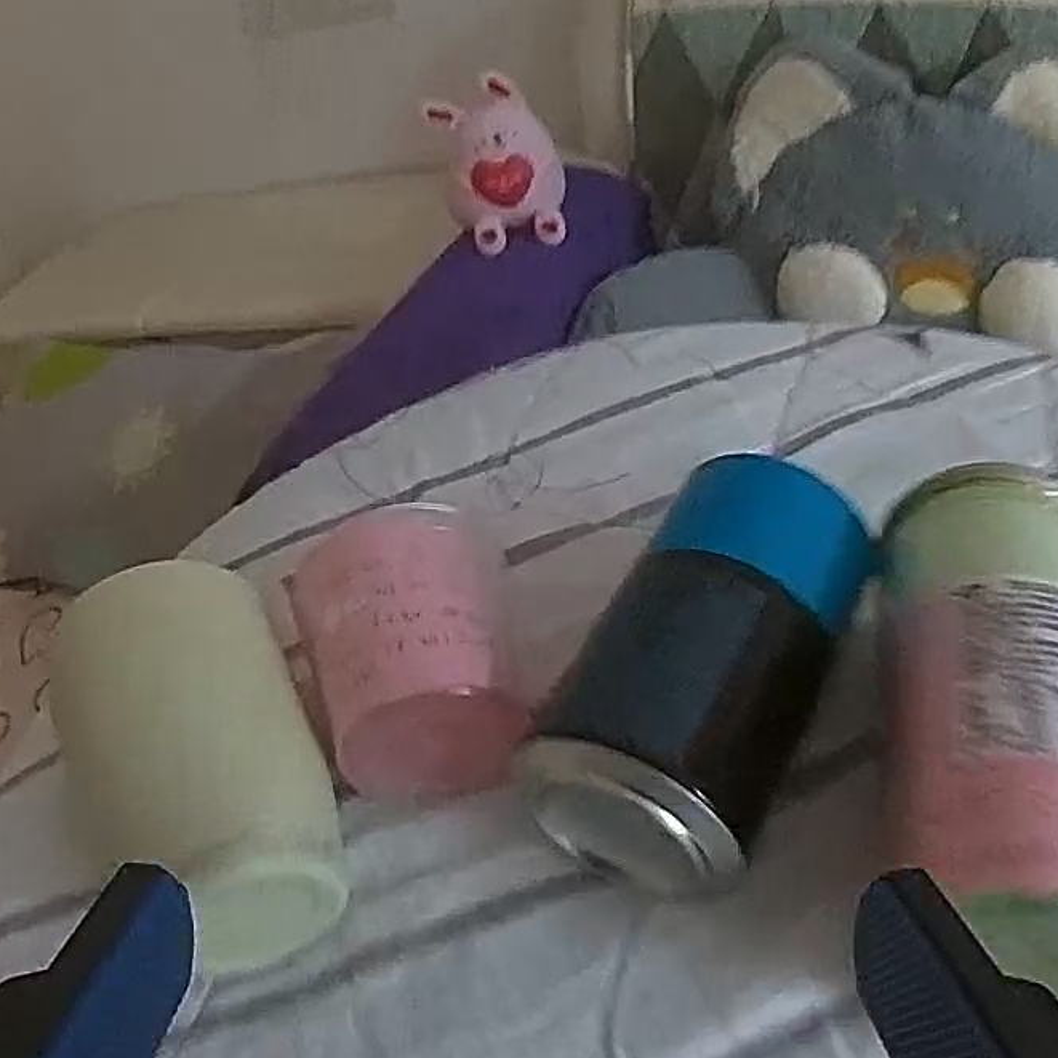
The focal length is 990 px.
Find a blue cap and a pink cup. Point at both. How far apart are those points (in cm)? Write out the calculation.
Blue cap: at (769, 524), depth ≈ 26.2 cm
Pink cup: at (412, 652), depth ≈ 27.1 cm
Offset in the image plane ≈ 10.3 cm
Depth offset = 27.1 − 26.2 = 0.9 cm
Straight-line distance = √(offset in the image plane² + depth offset²) = √(10.3² + 0.9²) = 10.3 cm
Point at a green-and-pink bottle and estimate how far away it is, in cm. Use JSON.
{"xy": [1007, 721], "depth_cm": 19.8}
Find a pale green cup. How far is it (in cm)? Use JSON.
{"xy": [200, 743], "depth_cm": 24.9}
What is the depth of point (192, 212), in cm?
149.2
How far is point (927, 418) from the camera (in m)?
0.366
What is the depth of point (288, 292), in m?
1.159
